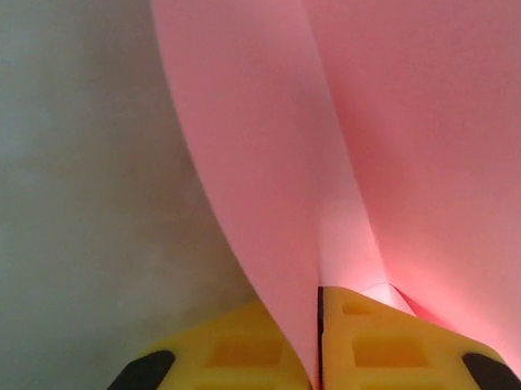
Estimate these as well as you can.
Does aligning the hand with the plane at 466,101 involve moving right?
Yes.
Along the gripper's pointing direction, how far is the fingertip plane from the plane at 466,101? Tell me briefly.
Roughly 0.4 in ahead of the tips.
Am I supposed to move up or down in my camera frame to point at the plane at 466,101? Answer in a sentence.
Shift up.
